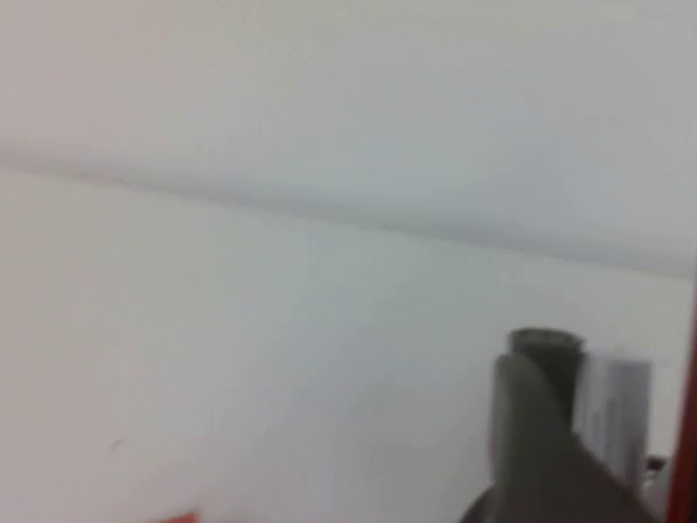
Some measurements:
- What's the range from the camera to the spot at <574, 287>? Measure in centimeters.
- about 42.9 cm
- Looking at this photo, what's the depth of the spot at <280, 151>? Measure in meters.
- about 0.530 m
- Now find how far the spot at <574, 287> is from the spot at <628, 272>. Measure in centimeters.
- about 3.6 cm
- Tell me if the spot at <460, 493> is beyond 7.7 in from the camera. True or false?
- true
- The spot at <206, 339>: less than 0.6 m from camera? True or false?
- true
